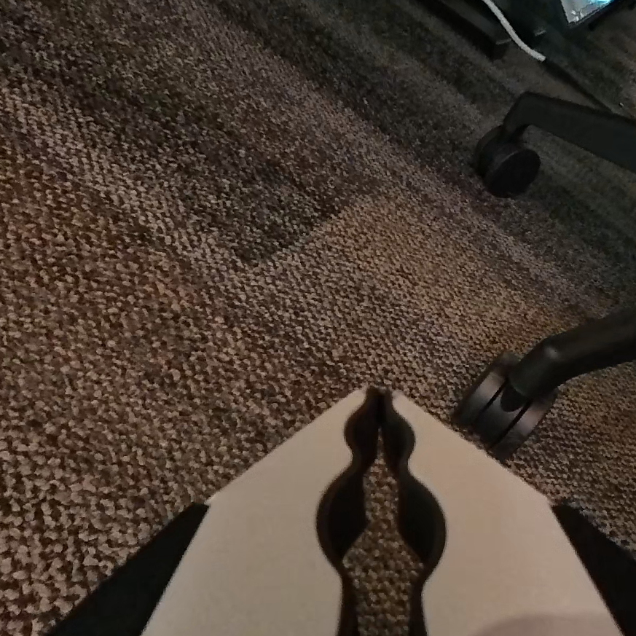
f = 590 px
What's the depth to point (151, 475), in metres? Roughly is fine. 0.29
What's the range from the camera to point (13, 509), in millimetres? 260
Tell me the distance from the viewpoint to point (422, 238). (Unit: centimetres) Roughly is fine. 55
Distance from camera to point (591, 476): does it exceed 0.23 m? yes
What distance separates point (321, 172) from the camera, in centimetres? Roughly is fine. 57
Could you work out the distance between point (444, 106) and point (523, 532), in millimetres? 790
